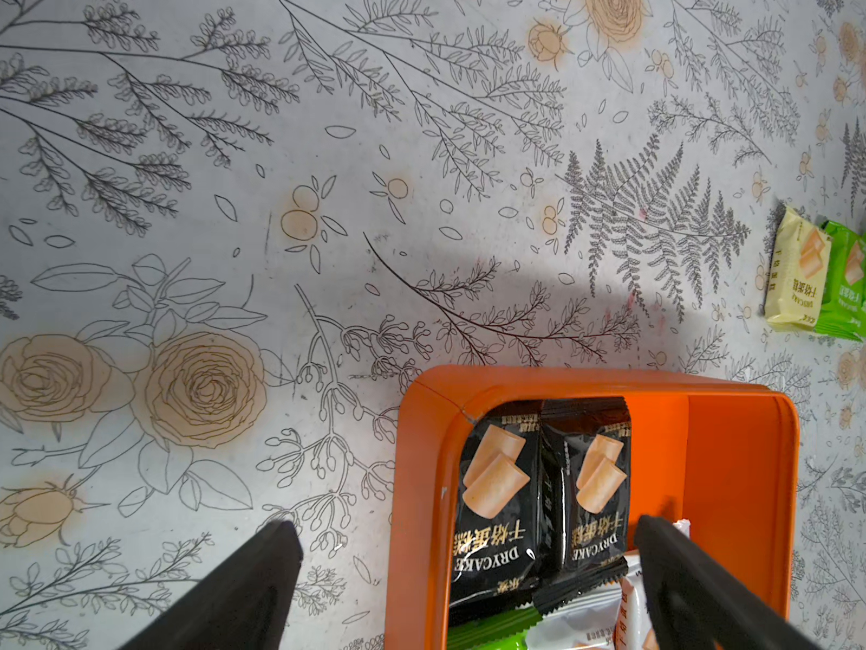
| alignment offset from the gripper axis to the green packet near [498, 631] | 16mm right / 74mm down. |
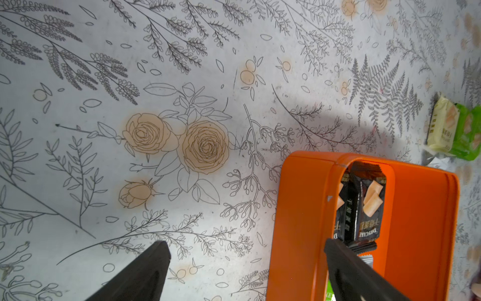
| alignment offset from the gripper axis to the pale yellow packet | 294mm right / 19mm up. |
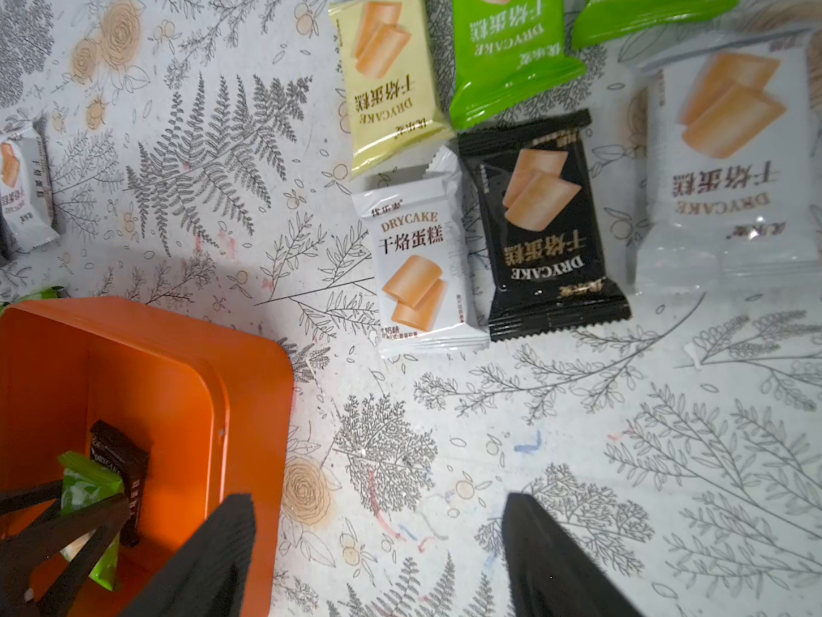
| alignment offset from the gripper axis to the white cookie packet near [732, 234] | 127mm right / 45mm up. |
